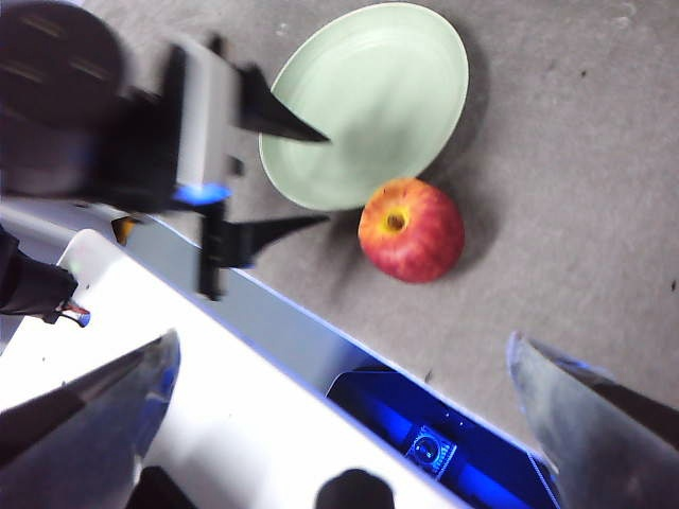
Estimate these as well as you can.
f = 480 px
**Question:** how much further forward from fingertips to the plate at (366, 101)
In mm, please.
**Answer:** Approx. 347 millimeters

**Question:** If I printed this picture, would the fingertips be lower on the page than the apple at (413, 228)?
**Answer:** Yes

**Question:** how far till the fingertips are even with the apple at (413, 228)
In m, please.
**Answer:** Approx. 0.18 meters

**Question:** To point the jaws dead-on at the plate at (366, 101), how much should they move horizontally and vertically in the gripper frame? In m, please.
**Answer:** Right: 0.02 meters, then up: 0.04 meters

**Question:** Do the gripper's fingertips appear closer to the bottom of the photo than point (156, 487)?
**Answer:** No

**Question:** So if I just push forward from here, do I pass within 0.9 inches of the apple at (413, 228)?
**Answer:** No

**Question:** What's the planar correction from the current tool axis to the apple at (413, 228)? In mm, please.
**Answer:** Right: 43 millimeters, then down: 25 millimeters

